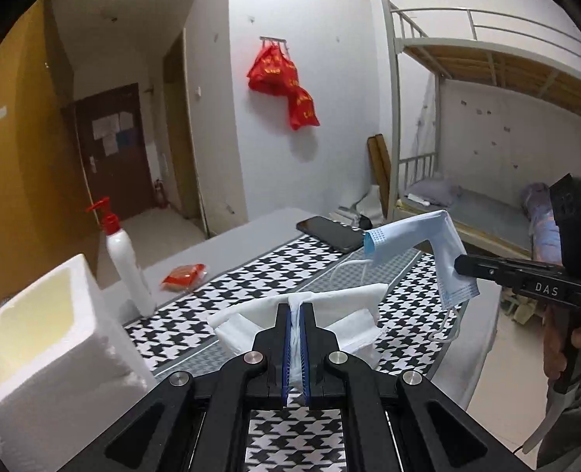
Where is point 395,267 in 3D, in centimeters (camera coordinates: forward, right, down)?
(40.7, 19.2, 5.6)

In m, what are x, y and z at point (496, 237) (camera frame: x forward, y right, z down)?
(0.996, 1.175, -0.008)

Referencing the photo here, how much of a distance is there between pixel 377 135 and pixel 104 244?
342.4 cm

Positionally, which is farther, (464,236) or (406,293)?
(464,236)

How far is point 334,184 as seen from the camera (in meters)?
1.952

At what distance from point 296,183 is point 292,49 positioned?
3.227 feet

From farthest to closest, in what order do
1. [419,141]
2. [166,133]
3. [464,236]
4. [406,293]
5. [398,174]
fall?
[166,133] → [419,141] → [398,174] → [464,236] → [406,293]

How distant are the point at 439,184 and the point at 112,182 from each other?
3989 millimetres

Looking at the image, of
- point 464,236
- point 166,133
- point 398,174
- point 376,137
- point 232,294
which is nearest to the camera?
point 232,294

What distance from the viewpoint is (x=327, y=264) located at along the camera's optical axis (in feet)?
1.429

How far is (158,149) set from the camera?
2986mm

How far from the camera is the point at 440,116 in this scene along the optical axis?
64.49 inches

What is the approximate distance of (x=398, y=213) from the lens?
4.582ft

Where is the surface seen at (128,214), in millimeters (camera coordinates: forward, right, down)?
(3106, -2513, -370)

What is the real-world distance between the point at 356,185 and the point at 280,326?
2219 mm

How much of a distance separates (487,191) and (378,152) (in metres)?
1.131

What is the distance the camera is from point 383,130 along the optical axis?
2.184m

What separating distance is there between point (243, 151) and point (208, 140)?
463 mm

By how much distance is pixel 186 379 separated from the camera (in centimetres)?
5.9

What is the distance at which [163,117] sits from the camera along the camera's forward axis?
233.5 centimetres

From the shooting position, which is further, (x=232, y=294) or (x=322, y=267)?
(x=322, y=267)

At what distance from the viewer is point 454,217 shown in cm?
119.1

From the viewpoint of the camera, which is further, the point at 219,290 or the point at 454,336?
the point at 219,290
